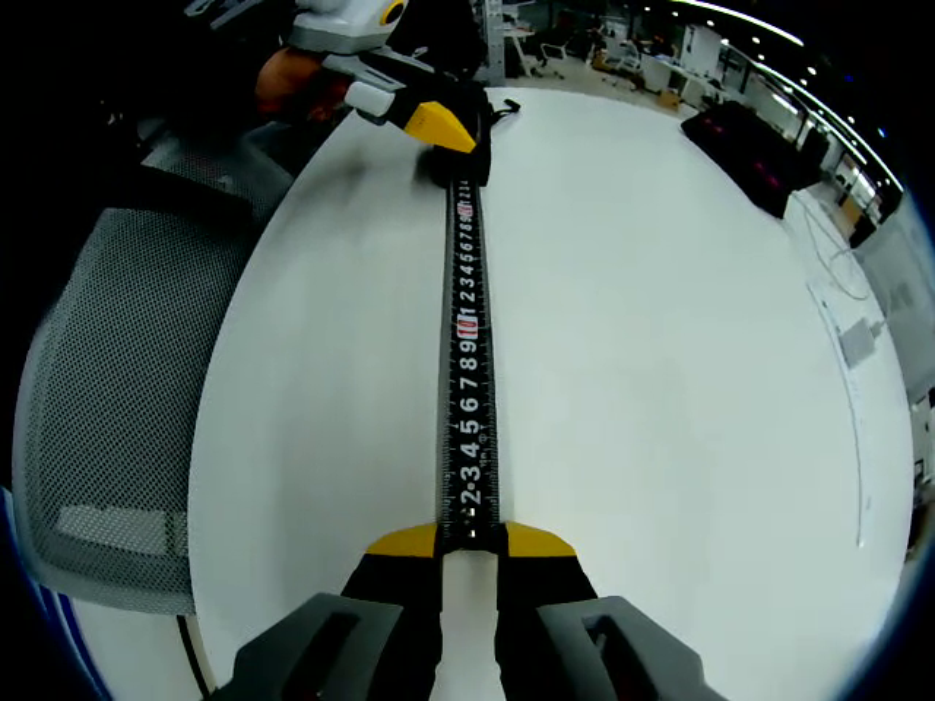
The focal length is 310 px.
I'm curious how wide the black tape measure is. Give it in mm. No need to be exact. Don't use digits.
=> twenty-one millimetres
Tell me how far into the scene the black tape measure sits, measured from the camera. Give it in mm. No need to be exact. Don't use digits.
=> one hundred twenty-six millimetres
